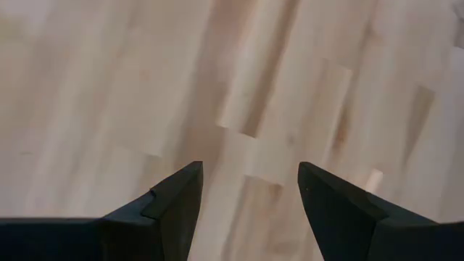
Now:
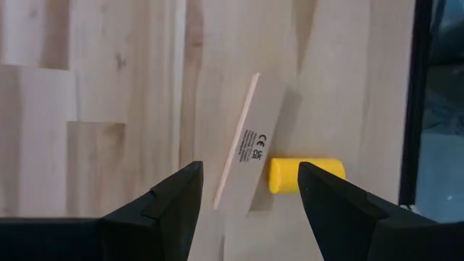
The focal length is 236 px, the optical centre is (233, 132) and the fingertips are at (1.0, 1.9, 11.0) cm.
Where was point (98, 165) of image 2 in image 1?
[256, 213]
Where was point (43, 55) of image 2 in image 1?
[243, 125]
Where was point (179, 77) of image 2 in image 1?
[324, 160]
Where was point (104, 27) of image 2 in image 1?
[286, 112]
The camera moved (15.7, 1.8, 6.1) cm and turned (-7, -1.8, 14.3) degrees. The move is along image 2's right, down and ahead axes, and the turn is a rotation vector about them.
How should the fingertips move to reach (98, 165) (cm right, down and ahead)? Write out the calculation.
Match in image 1: (256, 213)
Lens distortion: small
Without the rotation = (256, 213) rotated by (7, 1.8, -14.3) degrees = (278, 174)
Shift in x = 278 − 98 = 180 px
Pixels from centre = 278 − 233 = 45 px
Depth = (focal length × move right − pixels from centre × move ahead) ÷ shift = (236 × 15.7 − 45 × 6.1) ÷ 180 = (3705.2 − 274.5) ÷ 180 = 3430.7 ÷ 180 = 19.1 cm
Right of the camera = (x − centre x) × depth ÷ focal length = (98 − 233) × 19.1 ÷ 236 = -10.9 cm
Down from the camera = (y − centre y) × depth ÷ focal length = (165 − 132) × 19.1 ÷ 236 = 2.7 cm
From the fingertips = (right, down, depth) − fingertips = (-10.9, 2.7, 19.1) − (1.0, 1.9, 11.0) = (-11.9, 0.8, 8.1) cm
If I closed now, would that point be between the fingertips? no
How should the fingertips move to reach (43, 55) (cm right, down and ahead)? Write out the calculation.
Match in image 1: (243, 125)
Lens distortion: small
Without the rotation = (243, 125) rotated by (7, 1.8, -14.3) degrees = (245, 93)
Shift in x = 245 − 43 = 202 px
Pixels from centre = 245 − 233 = 12 px
Depth = (focal length × move right − pixels from centre × move ahead) ÷ shift = (236 × 15.7 − 12 × 6.1) ÷ 202 = (3705.2 − 73.2) ÷ 202 = 3632 ÷ 202 = 18.0 cm
Right of the camera ≈ -14.8 cm
Down from the camera ≈ -6.0 cm
From the fingertips = (right, down, depth) − fingertips = (-14.8, -6.0, 18.0) − (1.0, 1.9, 11.0) = (-15.8, -7.9, 7.0) cm
If I closed now, would that point be between the fingertips? no
